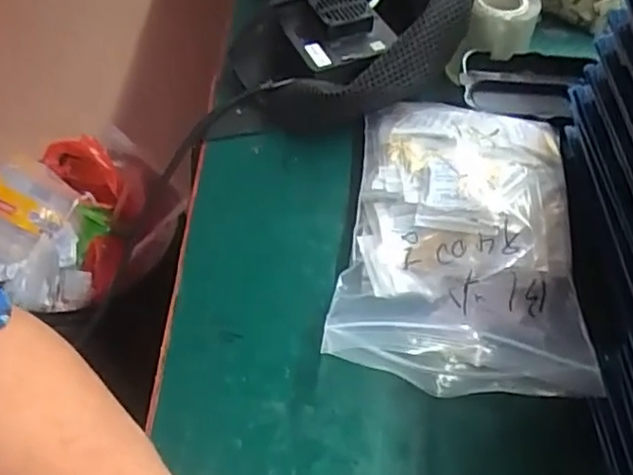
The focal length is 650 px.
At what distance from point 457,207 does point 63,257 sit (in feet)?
2.34

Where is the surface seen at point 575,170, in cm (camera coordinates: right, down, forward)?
(18.4, -4.7, 46.4)

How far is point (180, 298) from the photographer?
40.0 cm

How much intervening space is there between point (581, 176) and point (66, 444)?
0.37 metres

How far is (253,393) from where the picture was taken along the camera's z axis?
35.8cm

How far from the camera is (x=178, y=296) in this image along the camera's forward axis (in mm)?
401

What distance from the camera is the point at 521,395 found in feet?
1.11

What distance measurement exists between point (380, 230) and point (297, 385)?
10.9 cm

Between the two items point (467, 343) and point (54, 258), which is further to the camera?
point (54, 258)

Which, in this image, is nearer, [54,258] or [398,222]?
[398,222]

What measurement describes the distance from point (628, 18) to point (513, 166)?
102 mm

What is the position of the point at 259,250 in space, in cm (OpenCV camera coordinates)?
(-3.7, 0.8, 41.9)

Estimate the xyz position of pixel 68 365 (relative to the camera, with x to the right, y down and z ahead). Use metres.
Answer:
(-0.133, 0.069, 0.345)

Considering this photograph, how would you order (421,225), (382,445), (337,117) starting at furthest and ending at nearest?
1. (337,117)
2. (421,225)
3. (382,445)

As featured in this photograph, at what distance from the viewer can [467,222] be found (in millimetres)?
376

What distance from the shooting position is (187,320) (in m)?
0.39

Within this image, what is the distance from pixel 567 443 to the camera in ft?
1.07

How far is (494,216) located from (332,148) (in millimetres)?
145

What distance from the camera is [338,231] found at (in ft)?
1.41

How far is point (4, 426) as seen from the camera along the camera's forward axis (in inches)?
11.91

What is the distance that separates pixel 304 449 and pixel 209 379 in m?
0.07

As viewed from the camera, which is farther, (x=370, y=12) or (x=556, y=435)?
(x=370, y=12)

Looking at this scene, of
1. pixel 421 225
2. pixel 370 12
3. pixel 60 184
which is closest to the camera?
pixel 421 225
